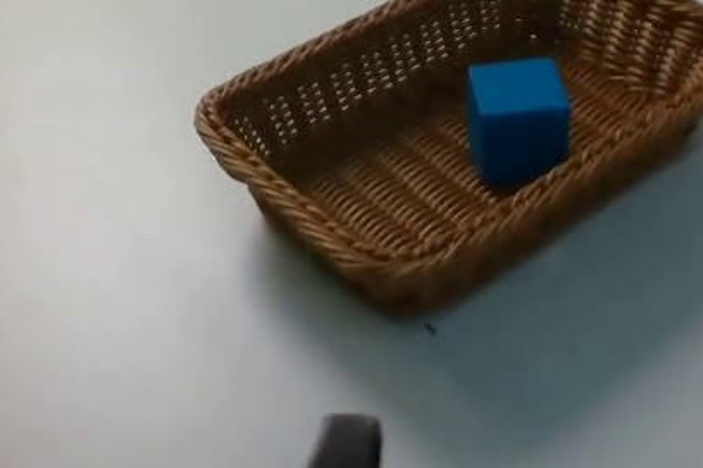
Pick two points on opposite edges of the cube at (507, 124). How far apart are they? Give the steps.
Real size ≈ 5.8 cm
Edge pixels: (467, 129), (568, 117)
Size in the image = sqrt((568 - 467)^2 + (129 - 117)^2) = 102 px
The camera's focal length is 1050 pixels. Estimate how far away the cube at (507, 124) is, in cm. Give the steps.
Distance = focal length * real size / size in the image = 1050 * 5.8 / 102 = 59.7 cm
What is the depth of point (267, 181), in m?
0.537
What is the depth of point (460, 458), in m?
0.483
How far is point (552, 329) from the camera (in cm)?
53.4
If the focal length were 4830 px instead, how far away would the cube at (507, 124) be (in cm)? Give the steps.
Distance = focal length * real size / size in the image = 4830 * 5.8 / 102 = 274.6 cm
